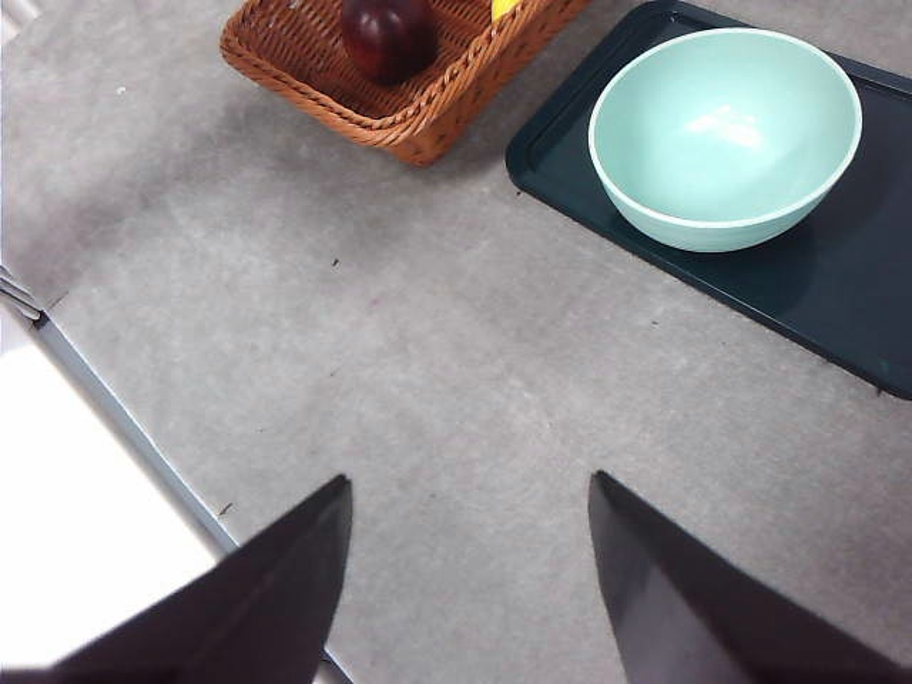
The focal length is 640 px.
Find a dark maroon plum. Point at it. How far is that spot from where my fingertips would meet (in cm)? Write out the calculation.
Where the fingertips would meet: pixel (472, 494), depth ≈ 12.3 cm
Dark maroon plum: pixel (386, 36), depth ≈ 40.4 cm
Ahead = object depth − fingertip depth = 40.4 − 12.3 = 28.1 cm
Right of the fingertips ≈ -5.1 cm
Down from the fingertips ≈ -22.0 cm
Total distance = √(ahead² + right² + down²) = √(28.1² + (-5.1)² + (-22.0)²) = 36.1 cm
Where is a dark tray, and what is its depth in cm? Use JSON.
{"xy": [855, 284], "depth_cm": 31.1}
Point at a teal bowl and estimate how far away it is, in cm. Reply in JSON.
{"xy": [724, 136], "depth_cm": 36.0}
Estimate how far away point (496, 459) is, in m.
0.322
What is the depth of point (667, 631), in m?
0.085
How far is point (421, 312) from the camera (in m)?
0.371
